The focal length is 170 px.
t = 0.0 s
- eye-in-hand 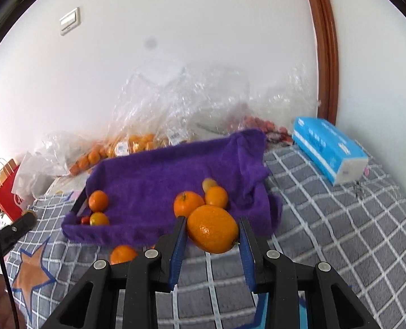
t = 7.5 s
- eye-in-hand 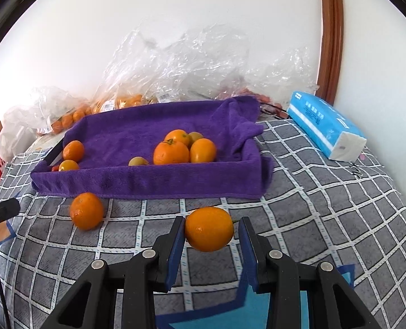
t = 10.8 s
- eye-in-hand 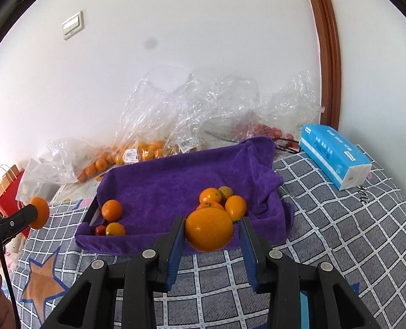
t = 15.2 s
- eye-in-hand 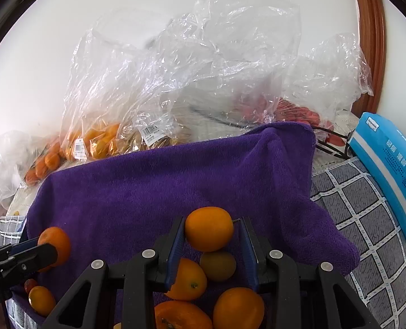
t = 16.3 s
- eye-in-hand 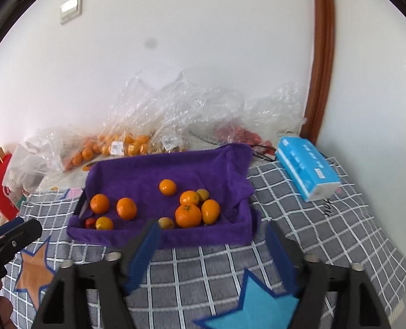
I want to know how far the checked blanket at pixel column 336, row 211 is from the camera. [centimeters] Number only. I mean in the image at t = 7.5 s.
14.4

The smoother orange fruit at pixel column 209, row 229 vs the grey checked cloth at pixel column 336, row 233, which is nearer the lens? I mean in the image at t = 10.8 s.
smoother orange fruit

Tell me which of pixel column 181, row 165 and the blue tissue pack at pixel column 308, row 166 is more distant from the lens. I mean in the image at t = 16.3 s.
pixel column 181, row 165

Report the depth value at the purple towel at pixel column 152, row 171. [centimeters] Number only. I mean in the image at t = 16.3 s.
39.2

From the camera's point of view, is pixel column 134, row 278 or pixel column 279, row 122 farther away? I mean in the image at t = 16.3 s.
pixel column 279, row 122

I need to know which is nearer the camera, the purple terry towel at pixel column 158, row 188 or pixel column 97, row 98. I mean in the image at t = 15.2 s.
purple terry towel at pixel column 158, row 188

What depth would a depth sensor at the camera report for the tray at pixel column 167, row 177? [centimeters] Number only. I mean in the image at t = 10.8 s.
36.6

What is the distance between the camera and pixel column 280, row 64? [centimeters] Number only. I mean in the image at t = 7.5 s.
37.7

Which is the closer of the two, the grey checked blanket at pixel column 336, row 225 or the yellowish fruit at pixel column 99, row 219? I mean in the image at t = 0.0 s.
grey checked blanket

